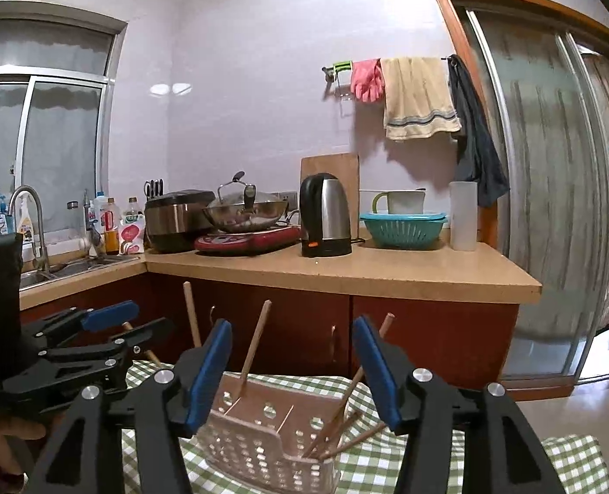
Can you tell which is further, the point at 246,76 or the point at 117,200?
the point at 246,76

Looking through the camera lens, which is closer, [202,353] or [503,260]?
[202,353]

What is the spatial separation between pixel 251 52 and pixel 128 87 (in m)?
0.777

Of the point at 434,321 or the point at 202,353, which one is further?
the point at 434,321

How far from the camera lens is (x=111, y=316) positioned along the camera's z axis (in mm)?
187

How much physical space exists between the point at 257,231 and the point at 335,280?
435 mm

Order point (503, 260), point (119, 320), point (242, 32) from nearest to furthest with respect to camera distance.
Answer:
point (119, 320)
point (503, 260)
point (242, 32)

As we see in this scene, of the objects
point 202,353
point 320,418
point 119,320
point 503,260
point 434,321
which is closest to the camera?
point 202,353

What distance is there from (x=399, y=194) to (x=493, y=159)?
400 mm

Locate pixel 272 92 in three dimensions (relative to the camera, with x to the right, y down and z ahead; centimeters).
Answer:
(-14.9, -75.5, 114.5)

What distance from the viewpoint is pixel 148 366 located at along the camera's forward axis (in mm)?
504

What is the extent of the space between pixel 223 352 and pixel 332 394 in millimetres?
437

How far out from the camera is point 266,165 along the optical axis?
1214 millimetres

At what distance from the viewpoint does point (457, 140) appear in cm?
82.9

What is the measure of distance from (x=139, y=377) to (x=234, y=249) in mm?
463

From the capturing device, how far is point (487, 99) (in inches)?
32.94

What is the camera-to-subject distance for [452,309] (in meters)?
0.460

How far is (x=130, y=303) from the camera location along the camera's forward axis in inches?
8.13

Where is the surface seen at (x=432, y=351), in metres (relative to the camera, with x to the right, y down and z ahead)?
(0.273, 0.217, 0.489)

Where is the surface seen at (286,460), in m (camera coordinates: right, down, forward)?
(-0.015, 0.206, 0.197)

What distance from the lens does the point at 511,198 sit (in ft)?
2.838

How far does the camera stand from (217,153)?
132.4cm

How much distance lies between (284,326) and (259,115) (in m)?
1.026
